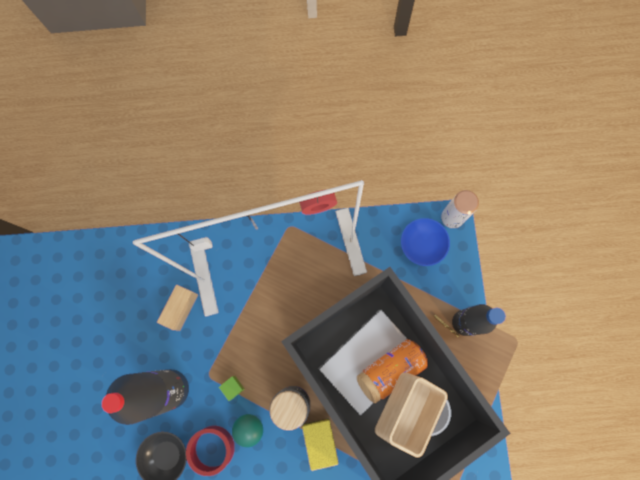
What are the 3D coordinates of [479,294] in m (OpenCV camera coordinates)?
(0.365, 0.125, 1.174)

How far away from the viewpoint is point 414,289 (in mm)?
1179

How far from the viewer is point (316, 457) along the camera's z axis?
1.080m

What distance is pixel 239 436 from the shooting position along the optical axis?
106.0 centimetres

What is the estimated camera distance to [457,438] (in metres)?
1.077

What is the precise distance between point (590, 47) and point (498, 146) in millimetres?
584

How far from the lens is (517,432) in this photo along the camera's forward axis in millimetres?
1778

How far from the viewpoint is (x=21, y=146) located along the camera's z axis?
80.50 inches

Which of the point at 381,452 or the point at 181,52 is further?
the point at 181,52

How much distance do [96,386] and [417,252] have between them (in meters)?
0.787

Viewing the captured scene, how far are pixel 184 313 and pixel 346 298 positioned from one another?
1.262 ft

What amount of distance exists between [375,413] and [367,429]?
38 millimetres

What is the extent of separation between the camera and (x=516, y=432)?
1778mm

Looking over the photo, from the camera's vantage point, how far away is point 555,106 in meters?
2.032

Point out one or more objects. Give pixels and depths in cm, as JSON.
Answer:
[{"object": "bowl", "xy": [425, 242], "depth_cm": 119.8}]

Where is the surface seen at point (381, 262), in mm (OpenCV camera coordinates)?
(143, 52, 1195)

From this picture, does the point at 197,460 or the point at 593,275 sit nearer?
the point at 197,460

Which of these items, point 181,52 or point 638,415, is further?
point 181,52
